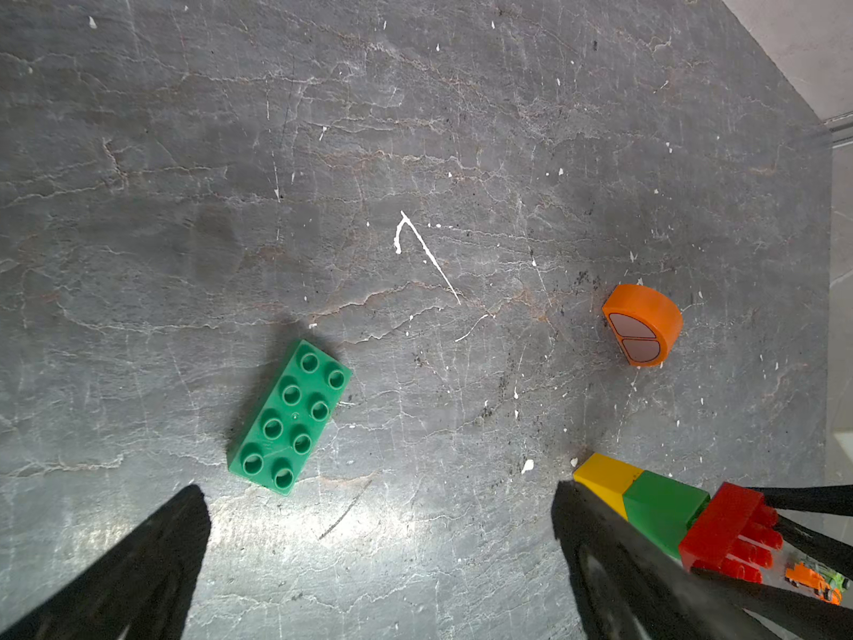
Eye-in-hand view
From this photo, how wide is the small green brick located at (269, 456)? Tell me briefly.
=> The breadth of the small green brick located at (269, 456) is about 0.032 m.
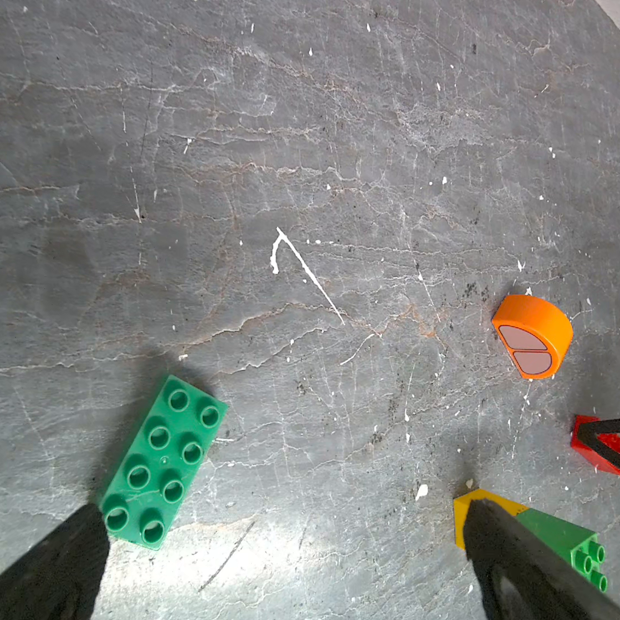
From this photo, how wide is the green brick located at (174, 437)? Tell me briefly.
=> The breadth of the green brick located at (174, 437) is about 0.031 m.
